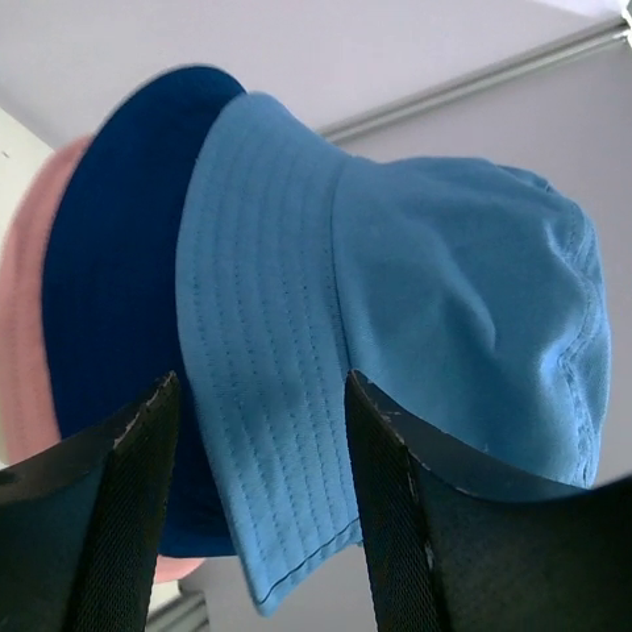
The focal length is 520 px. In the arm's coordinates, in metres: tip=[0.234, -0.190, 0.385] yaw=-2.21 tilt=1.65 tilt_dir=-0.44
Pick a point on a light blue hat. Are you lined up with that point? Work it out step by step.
Light blue hat: pixel (441, 277)
Going straight down, the gripper lands at: (217, 393)
Error right in the image ≈ 0.006 m
Error up in the image ≈ 0.029 m
Image right, in the arm's axes = (cos(yaw), sin(yaw)) = (cos(-2.21), sin(-2.21)) = (-0.597, -0.803)
Image up, in the arm's axes = (-sin(yaw), cos(yaw)) = (0.803, -0.597)
Move = error right × image right + error up × image up = 0.006 × (-0.597, -0.803) + 0.029 × (0.803, -0.597) = (0.020, -0.022) m
New position = tip + move = (0.234, -0.190) + (0.020, -0.022) = (0.254, -0.212) m
Distance to move = √(0.020² + (-0.022)²) = 0.030 m
Lined up (within 0.02 m)? 0.030 ≥ 0.02, so no
